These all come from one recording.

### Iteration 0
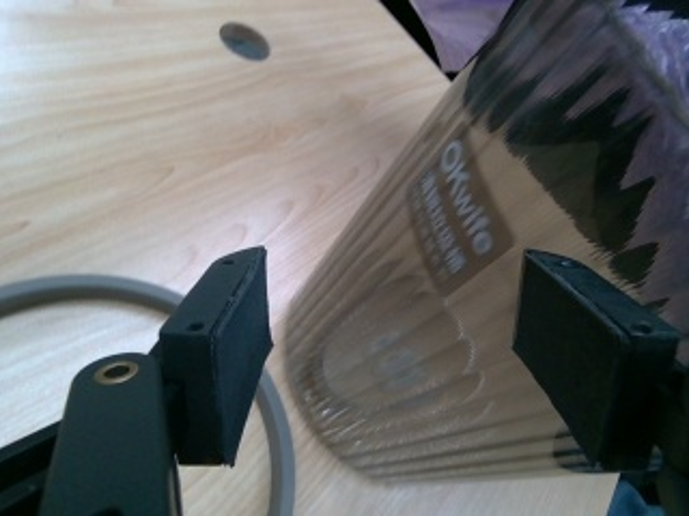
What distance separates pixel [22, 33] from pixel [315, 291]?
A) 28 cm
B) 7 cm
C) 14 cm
A


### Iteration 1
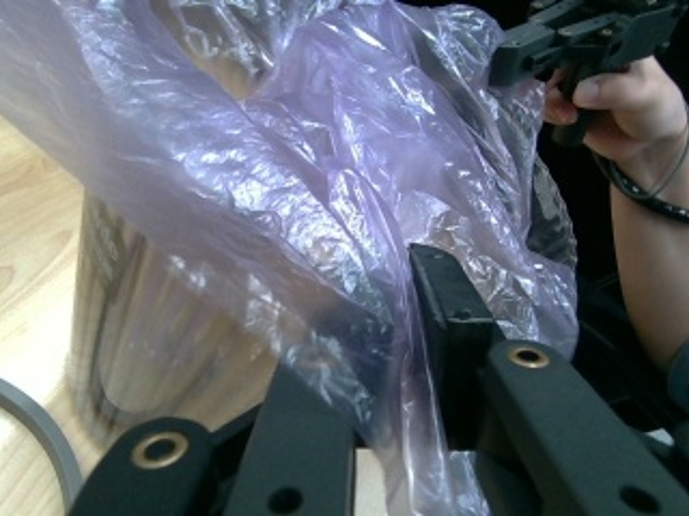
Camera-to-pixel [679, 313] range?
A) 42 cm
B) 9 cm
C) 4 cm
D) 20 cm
A

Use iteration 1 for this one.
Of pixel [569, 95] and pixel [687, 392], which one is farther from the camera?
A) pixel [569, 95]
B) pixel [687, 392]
B

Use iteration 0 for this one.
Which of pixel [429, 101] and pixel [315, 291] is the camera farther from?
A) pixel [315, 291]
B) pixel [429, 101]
B

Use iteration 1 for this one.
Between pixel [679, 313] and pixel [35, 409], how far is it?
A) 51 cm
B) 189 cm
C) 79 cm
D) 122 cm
A

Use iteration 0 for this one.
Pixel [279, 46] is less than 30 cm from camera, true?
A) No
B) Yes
A

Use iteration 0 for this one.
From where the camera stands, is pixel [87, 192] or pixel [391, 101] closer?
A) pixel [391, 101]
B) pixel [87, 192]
B

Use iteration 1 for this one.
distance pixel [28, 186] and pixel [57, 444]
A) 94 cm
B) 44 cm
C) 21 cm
C

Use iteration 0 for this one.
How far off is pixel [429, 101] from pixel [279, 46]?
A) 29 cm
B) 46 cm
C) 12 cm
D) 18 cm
D

